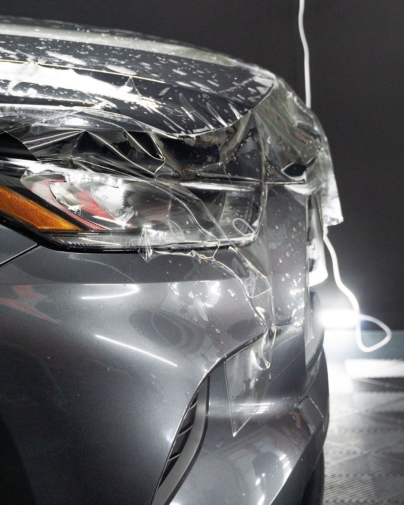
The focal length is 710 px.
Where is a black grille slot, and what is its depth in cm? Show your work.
Position in the image: (181, 437)
Endpoints: (160, 484), (197, 394)
Size in pixels = sqrt((197 - 160)**2 + (484 - 394)**2) = 97 px
Real size ~ 20.0 cm
Distance = focal length * real size / size in pixels = 710 * 20.0 / 97 = 146.4 cm
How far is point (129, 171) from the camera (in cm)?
145.9
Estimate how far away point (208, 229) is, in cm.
152.4
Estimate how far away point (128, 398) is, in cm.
134.9
